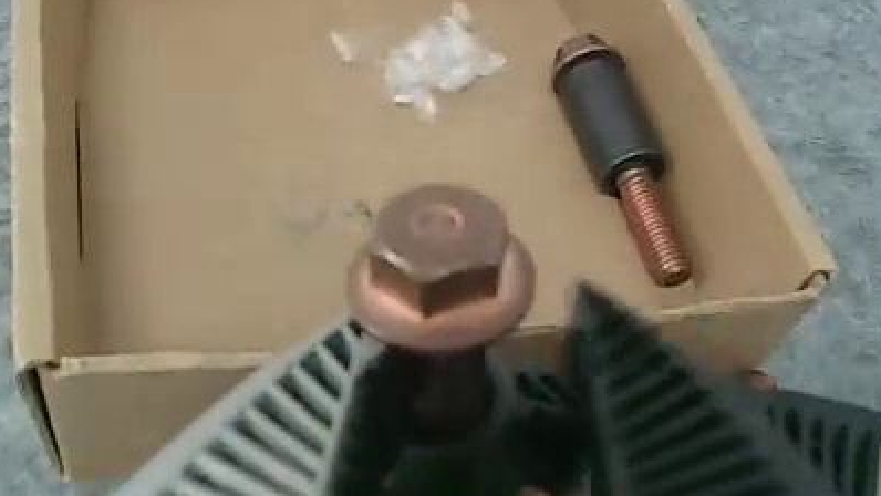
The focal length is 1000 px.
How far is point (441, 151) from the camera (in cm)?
25.5
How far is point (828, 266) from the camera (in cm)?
20.3
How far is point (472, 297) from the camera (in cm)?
10.5
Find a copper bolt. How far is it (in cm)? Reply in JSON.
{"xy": [443, 262], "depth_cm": 10.1}
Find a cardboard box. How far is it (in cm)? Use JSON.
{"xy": [45, 224], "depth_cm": 16.9}
